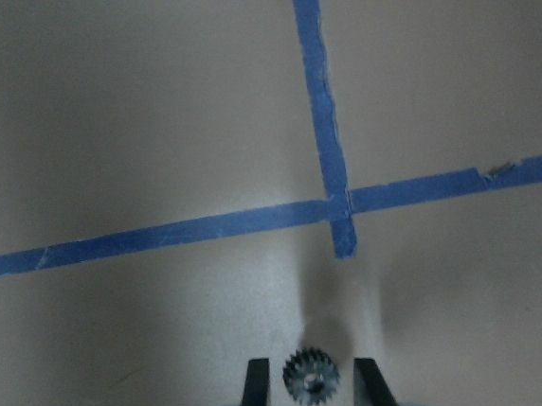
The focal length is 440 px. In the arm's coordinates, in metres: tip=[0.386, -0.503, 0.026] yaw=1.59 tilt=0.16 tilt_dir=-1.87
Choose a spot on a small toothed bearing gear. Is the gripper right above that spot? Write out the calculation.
Small toothed bearing gear: at (310, 381)
Where the gripper would land: (317, 356)
Error right in the image ~ -0.003 m
Error up in the image ~ -0.011 m
Image right, in the arm's axes = (cos(yaw), sin(yaw)) = (cos(1.59), sin(1.59)) = (-0.019, 1.000)
Image up, in the arm's axes = (-sin(yaw), cos(yaw)) = (-1.000, -0.019)
Move = error right * image right + error up * image up = -0.003 * (-0.019, 1.000) + (-0.011) * (-1.000, -0.019) = (0.011, -0.003) m
Goal = tip + move = (0.386, -0.503) + (0.011, -0.003) = (0.397, -0.506) m
Distance to move = sqrt(0.011**2 + (-0.003)**2) = 0.011 m
Lined up (within 0.02 m)? 0.011 < 0.02, so yes
